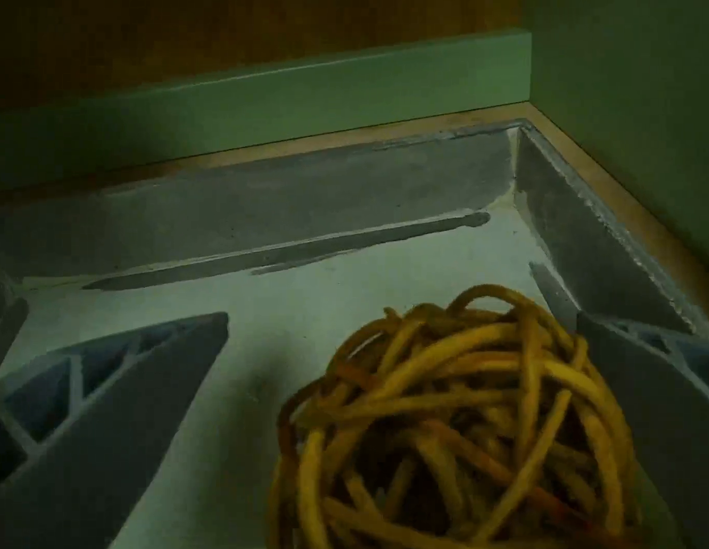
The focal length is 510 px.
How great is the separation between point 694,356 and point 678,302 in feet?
0.21

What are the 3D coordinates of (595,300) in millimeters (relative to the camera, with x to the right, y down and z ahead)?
(89, 12, 183)

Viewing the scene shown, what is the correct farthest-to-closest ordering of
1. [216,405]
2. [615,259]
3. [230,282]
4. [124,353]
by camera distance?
[230,282] > [216,405] > [615,259] > [124,353]

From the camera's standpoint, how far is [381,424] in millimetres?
100

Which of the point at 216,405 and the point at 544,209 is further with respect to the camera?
the point at 544,209

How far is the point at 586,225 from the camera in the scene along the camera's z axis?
0.583 feet

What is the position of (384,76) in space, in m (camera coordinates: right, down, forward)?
(0.019, -0.134, 0.327)

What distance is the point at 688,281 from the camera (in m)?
0.20

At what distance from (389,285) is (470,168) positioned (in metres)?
0.07

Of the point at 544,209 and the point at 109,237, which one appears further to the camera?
the point at 109,237

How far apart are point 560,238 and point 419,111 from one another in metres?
0.18

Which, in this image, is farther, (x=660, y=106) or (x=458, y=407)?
(x=660, y=106)

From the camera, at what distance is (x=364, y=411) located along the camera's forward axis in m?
0.10

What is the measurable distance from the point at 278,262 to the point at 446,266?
7.9cm

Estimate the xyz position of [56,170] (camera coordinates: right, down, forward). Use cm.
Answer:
(-21.2, -6.9, 34.6)

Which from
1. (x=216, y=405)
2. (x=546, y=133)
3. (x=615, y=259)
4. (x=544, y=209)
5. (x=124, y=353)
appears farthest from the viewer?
(x=546, y=133)

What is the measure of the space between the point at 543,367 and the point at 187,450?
0.13 meters

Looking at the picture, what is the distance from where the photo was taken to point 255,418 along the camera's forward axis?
0.19 metres

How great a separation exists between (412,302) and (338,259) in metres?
0.04

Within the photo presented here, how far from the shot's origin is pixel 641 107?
22.2cm

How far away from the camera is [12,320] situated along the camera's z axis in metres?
0.24

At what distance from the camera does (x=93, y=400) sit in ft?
0.25

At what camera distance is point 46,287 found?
0.25 meters
